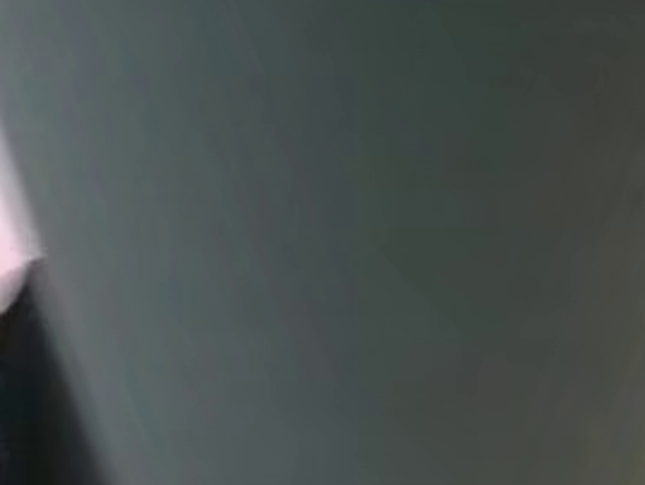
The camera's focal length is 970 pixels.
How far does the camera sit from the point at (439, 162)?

Roughly 4.0 cm.

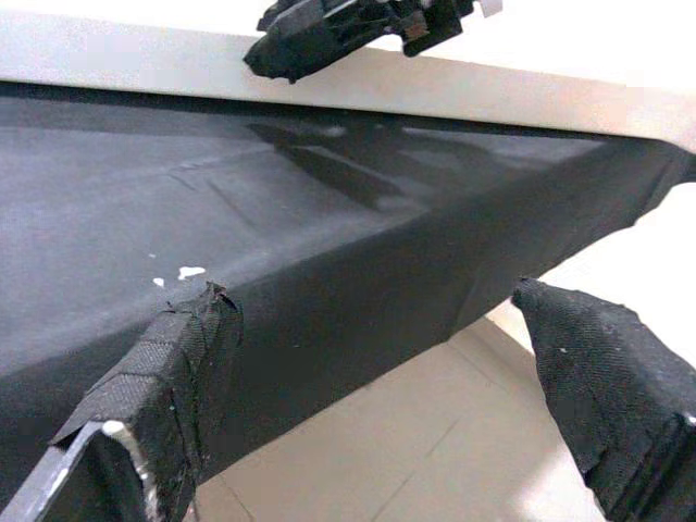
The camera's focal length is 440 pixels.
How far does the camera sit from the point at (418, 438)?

Roughly 87.6 cm.

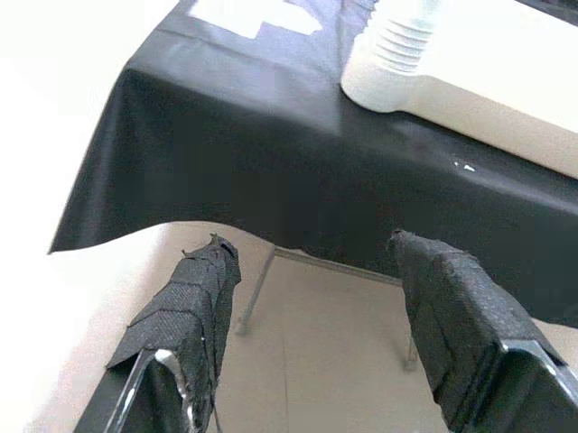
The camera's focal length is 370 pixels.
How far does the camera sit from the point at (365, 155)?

Roughly 29.4 cm.

